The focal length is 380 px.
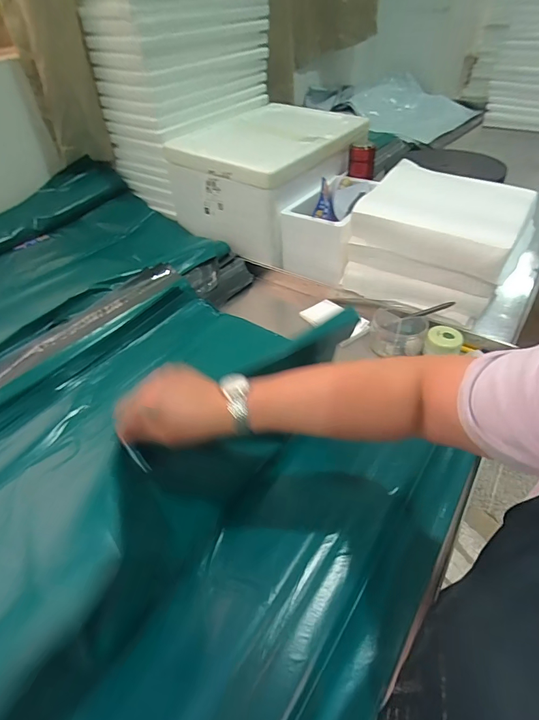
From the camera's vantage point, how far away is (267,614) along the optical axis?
0.426 meters

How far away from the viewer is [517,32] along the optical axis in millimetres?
1342

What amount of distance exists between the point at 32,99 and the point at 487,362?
3.741 ft

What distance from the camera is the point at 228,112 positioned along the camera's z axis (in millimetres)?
949

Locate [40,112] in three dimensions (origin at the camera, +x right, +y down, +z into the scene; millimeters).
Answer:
(-561, -604, 932)

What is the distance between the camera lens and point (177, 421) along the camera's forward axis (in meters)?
0.375

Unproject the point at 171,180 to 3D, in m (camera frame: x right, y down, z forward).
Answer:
(-0.241, -0.445, 0.944)

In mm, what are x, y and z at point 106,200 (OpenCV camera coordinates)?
(-440, -428, 1027)

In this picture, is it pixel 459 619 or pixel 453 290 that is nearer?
pixel 459 619

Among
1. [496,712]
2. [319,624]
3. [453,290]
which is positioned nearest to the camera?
[496,712]

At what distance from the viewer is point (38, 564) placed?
431 millimetres

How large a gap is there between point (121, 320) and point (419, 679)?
66.0 cm

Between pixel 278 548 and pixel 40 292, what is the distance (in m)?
0.715

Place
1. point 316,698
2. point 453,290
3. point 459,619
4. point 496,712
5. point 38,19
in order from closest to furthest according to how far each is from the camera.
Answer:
point 496,712, point 459,619, point 316,698, point 453,290, point 38,19

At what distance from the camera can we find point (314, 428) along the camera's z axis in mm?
384

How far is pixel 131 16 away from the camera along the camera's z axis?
742mm

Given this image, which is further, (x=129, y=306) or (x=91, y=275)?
(x=91, y=275)

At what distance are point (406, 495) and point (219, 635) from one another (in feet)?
0.926

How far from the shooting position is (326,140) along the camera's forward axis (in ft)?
2.864

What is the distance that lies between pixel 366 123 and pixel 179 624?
1.076m

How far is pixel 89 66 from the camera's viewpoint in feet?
2.974

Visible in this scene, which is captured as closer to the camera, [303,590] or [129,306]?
[303,590]

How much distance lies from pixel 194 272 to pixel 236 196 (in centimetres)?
18.8
